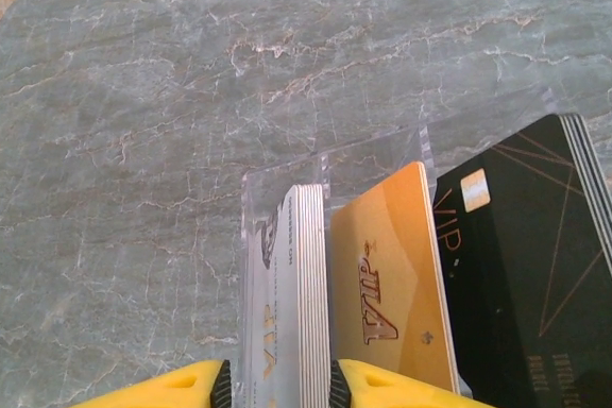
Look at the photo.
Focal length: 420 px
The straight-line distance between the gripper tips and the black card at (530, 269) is 6.7 centimeters.
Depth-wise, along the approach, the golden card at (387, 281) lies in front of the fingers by 3.8 centimeters.
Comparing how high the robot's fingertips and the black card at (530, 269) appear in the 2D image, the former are lower.
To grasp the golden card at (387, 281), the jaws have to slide right.
